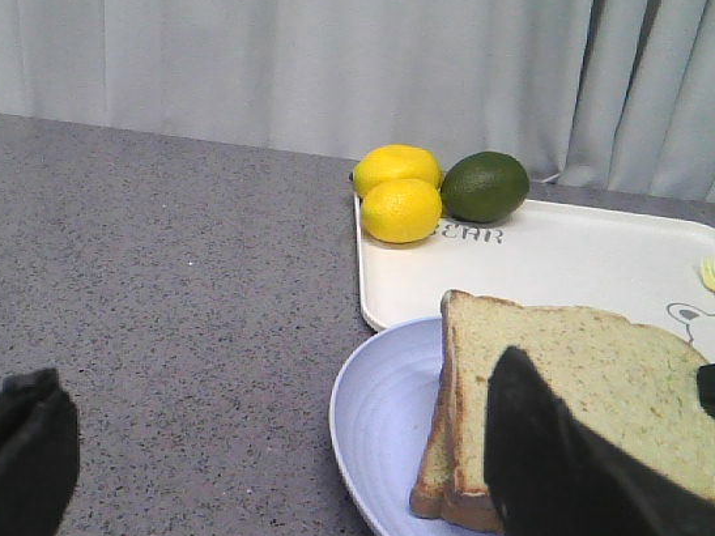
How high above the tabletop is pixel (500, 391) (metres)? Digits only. 0.199
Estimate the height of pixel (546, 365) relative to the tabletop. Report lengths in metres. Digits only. 0.063
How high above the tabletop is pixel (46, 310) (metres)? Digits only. 0.000
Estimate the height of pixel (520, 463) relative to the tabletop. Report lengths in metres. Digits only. 0.196
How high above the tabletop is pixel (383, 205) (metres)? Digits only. 0.042
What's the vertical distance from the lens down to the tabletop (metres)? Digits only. 0.265
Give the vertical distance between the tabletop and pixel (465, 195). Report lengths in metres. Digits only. 0.036
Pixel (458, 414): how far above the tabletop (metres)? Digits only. 0.046
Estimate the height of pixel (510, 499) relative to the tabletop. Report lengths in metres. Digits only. 0.189
